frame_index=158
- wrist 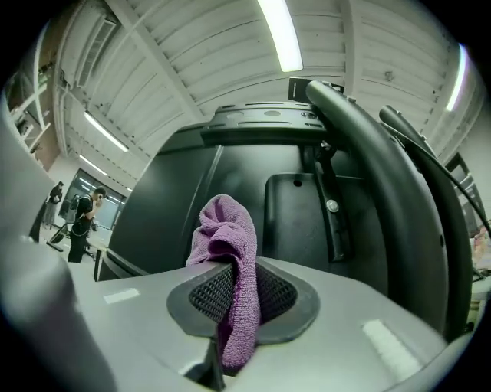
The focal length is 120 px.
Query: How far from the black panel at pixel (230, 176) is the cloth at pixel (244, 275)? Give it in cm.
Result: 17.1 cm.
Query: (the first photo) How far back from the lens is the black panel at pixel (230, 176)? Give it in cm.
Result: 21.8 cm.
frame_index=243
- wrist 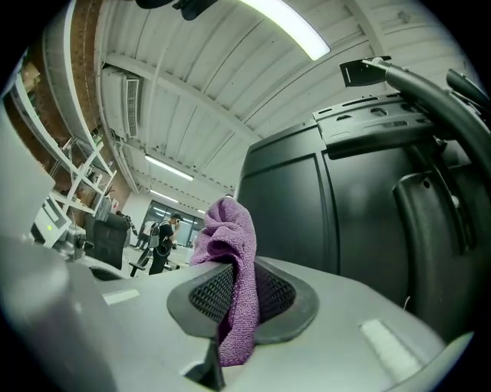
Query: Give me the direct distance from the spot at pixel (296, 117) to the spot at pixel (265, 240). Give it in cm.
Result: 175.5 cm.
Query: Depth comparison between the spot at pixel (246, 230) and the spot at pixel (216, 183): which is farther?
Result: The spot at pixel (216, 183).
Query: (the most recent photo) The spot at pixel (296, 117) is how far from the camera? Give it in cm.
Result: 133.3 cm.
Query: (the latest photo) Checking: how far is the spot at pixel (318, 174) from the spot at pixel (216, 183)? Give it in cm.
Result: 311.9 cm.
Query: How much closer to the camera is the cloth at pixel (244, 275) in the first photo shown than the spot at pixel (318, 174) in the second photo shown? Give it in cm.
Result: 12.6 cm.
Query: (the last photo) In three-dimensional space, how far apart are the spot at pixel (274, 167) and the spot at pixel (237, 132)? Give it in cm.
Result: 149.0 cm.
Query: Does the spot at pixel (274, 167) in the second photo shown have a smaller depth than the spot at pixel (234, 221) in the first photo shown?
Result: No.
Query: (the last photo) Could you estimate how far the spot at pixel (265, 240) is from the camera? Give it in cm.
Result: 22.0 cm.
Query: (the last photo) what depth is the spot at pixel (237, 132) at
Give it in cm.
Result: 152.9 cm.
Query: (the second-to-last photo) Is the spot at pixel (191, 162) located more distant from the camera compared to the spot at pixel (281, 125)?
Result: Yes.
